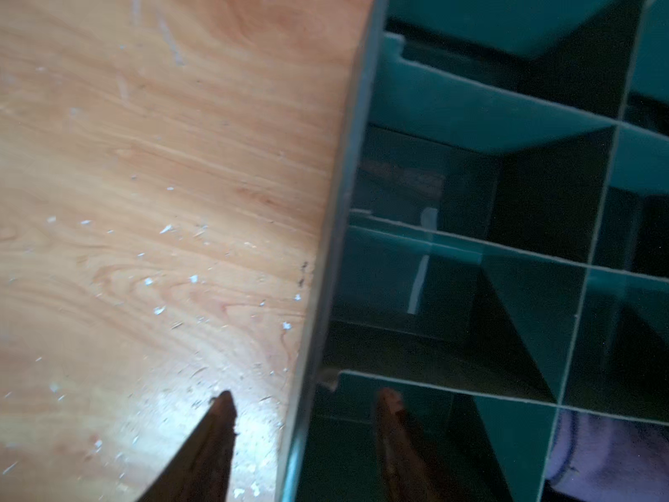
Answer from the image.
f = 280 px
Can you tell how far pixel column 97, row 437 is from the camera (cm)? Roughly 16.4 cm.
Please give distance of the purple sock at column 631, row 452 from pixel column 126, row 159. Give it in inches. Roughly 12.0 in.
